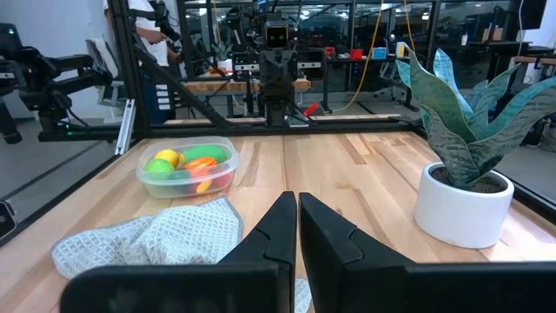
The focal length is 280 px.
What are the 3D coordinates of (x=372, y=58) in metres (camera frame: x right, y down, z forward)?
(1.455, -1.485, 4.329)

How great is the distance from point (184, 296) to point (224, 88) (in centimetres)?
179.6

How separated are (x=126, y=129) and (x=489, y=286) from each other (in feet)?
2.484

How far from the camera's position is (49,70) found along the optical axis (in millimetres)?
728

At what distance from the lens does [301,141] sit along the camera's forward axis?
0.704 metres

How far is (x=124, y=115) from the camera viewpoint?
69.5cm

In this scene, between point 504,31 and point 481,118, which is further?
point 504,31

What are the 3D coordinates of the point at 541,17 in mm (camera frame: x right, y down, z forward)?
(3035, -1581, 3236)

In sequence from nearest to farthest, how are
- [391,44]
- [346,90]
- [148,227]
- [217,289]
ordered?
1. [217,289]
2. [148,227]
3. [391,44]
4. [346,90]

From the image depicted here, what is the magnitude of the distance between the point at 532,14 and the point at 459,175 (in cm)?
440.5

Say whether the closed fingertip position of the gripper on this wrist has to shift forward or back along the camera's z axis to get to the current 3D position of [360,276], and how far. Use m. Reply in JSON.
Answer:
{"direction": "back", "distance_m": 0.057}

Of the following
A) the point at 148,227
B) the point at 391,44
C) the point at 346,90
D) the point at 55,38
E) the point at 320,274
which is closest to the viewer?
the point at 320,274

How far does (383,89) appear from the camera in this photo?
195.22 inches

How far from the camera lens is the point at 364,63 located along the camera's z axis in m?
4.722

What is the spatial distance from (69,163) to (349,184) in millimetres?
3139

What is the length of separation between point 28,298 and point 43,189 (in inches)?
103.64

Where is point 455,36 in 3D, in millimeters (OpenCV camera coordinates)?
(2637, -1768, 4151)

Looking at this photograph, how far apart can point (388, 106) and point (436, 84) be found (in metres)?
4.610

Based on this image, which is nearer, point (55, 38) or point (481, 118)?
point (481, 118)

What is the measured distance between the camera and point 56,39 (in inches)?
137.96

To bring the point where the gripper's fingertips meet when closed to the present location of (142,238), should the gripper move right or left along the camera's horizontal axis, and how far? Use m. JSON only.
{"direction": "left", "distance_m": 0.140}

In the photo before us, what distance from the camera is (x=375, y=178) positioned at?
1.676 feet

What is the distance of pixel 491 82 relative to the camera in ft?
0.940

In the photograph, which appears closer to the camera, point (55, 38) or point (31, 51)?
point (31, 51)

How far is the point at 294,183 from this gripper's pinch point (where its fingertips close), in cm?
39.7

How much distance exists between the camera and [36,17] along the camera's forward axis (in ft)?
11.195

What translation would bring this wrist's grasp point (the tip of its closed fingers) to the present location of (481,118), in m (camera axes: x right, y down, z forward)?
(0.203, -0.057, 0.184)
